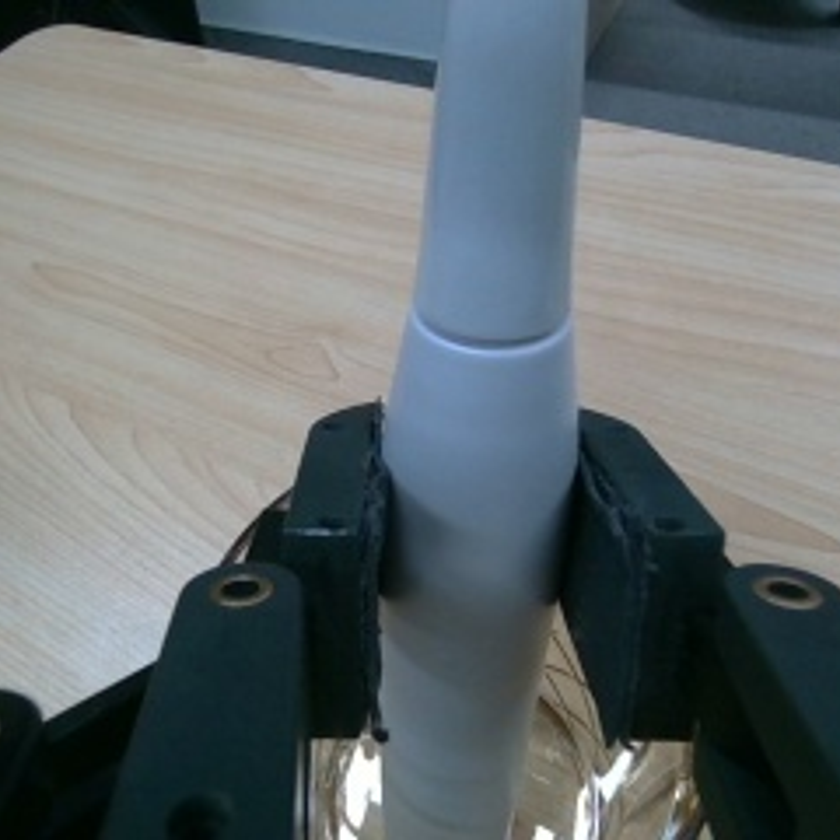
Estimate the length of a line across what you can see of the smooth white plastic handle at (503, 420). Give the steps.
Real span ≈ 2.1 cm
Opposite edges: (386, 417), (575, 422)
Span in the image = √((575 - 386)² + (422 - 417)²) = 189 px
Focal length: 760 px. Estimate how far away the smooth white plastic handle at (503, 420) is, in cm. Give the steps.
Distance = focal length × real span / span in the image = 760 × 2.1 / 189 = 8.4 cm
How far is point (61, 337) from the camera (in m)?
0.299
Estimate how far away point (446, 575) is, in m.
0.090
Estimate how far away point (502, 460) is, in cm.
8.3
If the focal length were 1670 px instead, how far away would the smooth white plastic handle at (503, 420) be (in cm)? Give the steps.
Distance = focal length × real span / span in the image = 1670 × 2.1 / 189 = 18.6 cm
